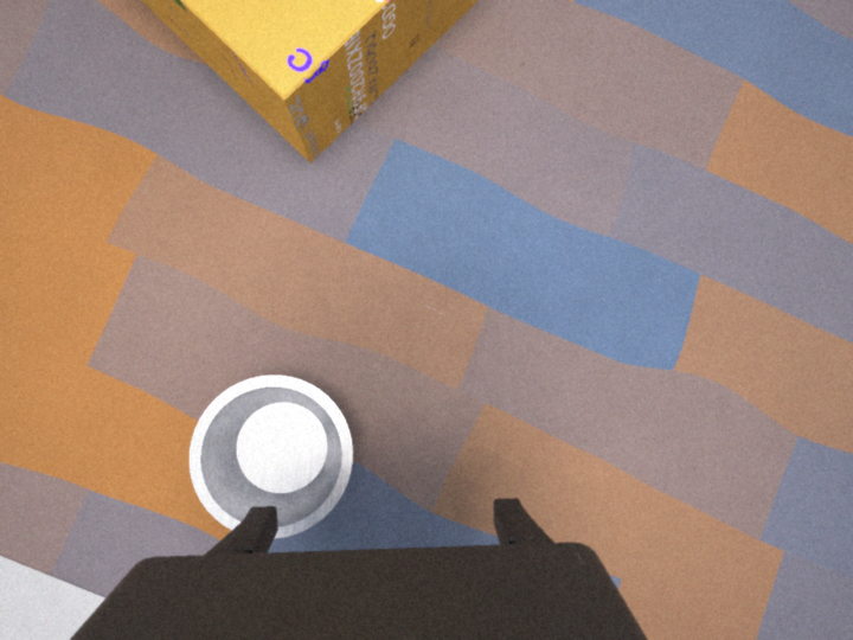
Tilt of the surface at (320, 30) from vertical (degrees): 90
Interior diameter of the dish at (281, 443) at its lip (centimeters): 5
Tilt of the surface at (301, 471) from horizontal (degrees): 0
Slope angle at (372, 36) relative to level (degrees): 90
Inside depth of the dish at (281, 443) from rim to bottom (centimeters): 2
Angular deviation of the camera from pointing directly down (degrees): 6
